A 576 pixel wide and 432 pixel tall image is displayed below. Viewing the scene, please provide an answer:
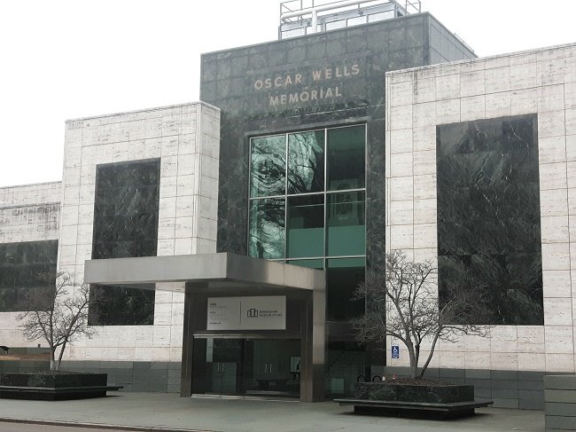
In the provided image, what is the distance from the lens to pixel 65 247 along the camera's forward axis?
35844mm

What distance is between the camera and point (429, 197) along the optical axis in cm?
2881

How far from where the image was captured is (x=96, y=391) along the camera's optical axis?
29422mm

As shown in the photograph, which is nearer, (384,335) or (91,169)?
(384,335)

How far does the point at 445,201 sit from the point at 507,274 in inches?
134

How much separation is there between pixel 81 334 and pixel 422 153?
16493mm

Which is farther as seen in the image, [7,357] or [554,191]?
[7,357]

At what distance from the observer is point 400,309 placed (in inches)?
998

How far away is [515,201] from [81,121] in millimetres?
19974

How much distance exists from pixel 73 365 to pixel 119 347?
250 centimetres

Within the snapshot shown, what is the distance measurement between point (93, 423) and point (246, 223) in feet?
45.1

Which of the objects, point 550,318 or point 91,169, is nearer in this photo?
point 550,318

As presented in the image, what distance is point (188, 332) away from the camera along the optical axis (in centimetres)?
3045

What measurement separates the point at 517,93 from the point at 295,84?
9158 mm

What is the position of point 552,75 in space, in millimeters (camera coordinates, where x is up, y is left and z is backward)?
(4818, -9103, -27562)

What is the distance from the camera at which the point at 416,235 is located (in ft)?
94.5

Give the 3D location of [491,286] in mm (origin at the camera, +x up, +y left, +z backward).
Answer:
(-2382, -6920, -27250)

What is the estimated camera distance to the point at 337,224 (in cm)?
3119

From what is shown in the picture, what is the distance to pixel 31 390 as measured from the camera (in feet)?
92.4

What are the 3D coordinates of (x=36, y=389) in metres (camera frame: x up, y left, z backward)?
(-6.08, 8.80, -28.05)

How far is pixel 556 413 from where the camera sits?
19094 mm
